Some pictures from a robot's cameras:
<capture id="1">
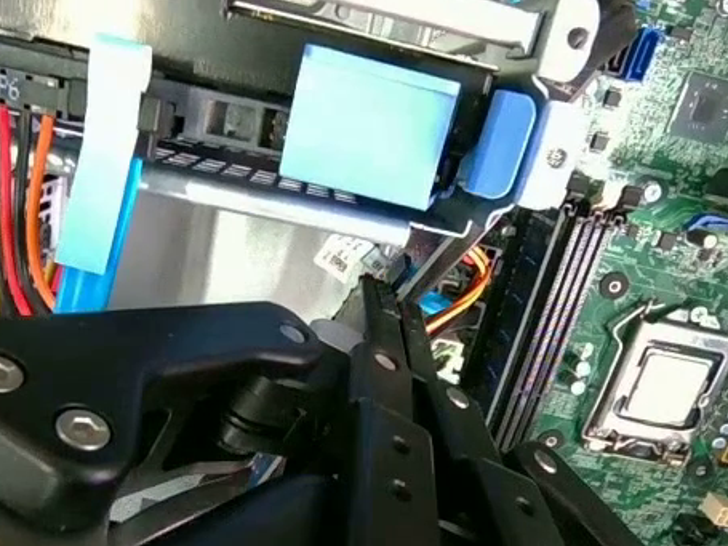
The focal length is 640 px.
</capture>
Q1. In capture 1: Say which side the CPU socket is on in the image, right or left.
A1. right

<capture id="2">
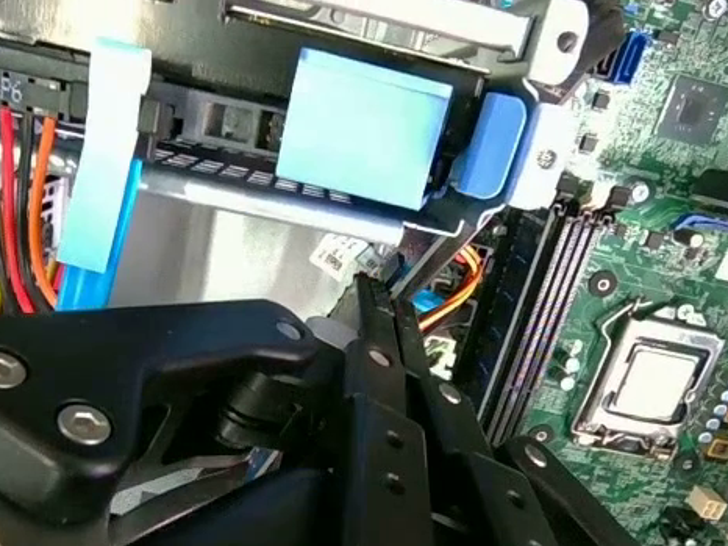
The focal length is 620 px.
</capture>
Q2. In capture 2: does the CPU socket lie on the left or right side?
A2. right

